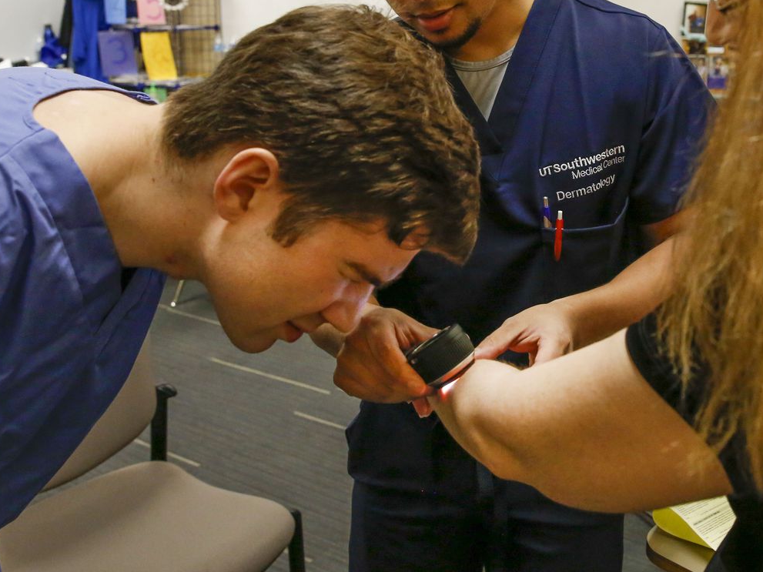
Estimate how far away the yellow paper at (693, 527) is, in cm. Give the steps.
Edges: (655, 526), (733, 510)
Real size ≈ 11.8 cm
Size in the image = √((733 − 655)² + (526 − 510)²) = 80 px
Focal length ≈ 880 px
Depth = focal length × real size / size in the image = 880 × 11.8 / 80 = 129.8 cm
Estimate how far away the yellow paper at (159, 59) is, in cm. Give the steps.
Edges: (153, 31), (163, 81)
Real size ≈ 28.3 cm
Size in the image = √((163 − 153)² + (81 − 31)²) = 51 px
Depth = focal length × real size / size in the image = 880 × 28.3 / 51 = 488.3 cm
